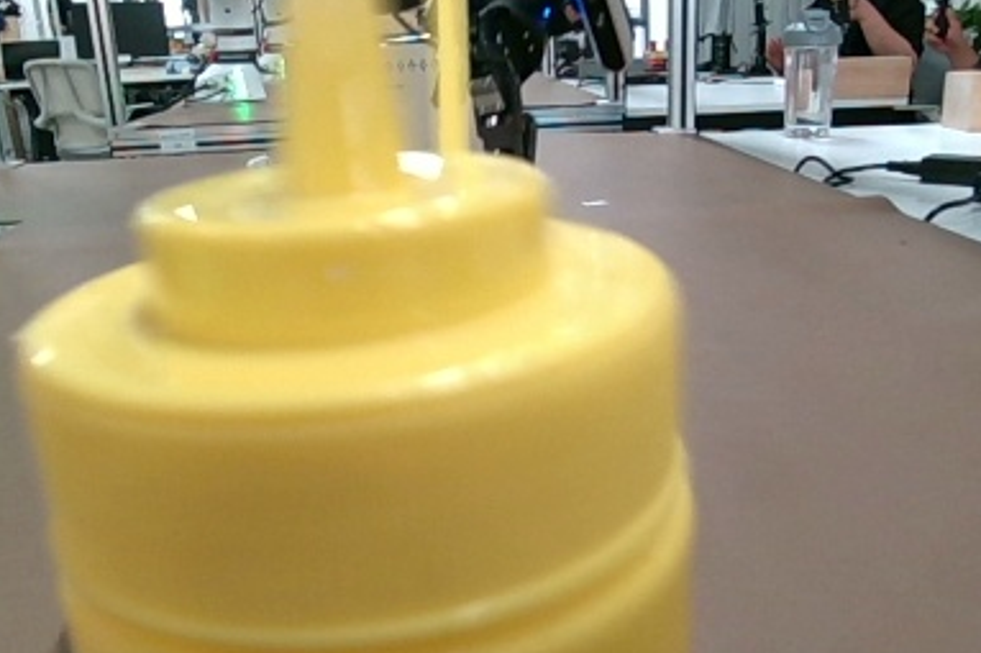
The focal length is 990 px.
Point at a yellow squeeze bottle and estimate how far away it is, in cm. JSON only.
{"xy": [359, 439], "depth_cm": 7.0}
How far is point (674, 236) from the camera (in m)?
0.891
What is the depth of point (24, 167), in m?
1.620
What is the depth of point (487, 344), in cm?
7.5
